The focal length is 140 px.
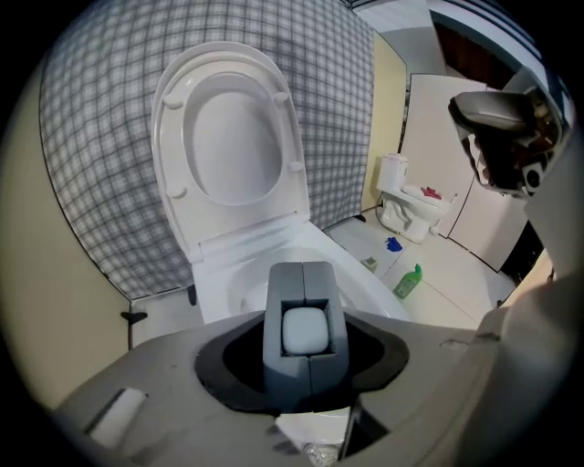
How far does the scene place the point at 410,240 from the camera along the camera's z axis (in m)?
1.010

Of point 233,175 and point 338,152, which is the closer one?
point 233,175

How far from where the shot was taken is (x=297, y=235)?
1.260 ft

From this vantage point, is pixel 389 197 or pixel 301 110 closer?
pixel 301 110

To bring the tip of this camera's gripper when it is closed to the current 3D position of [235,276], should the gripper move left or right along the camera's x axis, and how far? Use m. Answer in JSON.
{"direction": "left", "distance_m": 0.140}

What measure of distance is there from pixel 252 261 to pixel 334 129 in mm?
819

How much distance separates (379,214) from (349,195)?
503 millimetres

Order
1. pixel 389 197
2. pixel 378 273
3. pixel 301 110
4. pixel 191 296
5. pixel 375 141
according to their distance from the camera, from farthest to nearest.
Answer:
pixel 389 197
pixel 375 141
pixel 378 273
pixel 191 296
pixel 301 110

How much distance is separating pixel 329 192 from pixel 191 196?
82.4 centimetres

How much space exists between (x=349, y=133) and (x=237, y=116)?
770mm

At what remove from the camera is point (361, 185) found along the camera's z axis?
108.3 cm

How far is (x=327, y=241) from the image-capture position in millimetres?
375

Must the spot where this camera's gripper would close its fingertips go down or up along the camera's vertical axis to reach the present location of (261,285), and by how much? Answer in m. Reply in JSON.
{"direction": "down", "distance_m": 0.083}

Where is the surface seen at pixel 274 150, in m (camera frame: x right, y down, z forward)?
(-0.058, -0.241, 0.352)

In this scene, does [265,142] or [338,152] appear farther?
[338,152]

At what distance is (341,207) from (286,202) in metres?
0.787

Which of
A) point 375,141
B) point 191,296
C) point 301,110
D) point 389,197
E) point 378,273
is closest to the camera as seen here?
point 301,110

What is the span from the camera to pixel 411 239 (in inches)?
39.50

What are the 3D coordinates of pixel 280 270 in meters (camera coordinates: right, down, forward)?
(-0.010, 0.027, 0.100)

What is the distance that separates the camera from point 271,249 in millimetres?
347

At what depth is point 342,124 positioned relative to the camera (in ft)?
2.196

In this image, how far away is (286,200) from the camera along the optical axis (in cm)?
38.6

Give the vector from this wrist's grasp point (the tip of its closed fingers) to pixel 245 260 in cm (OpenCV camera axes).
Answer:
(-12.7, 0.8, 20.7)

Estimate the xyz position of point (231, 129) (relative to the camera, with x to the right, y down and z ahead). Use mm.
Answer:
(-157, -261, 275)

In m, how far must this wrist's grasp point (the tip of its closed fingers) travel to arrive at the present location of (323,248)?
0.253

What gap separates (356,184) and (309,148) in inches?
22.67

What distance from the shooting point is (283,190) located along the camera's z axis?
365mm
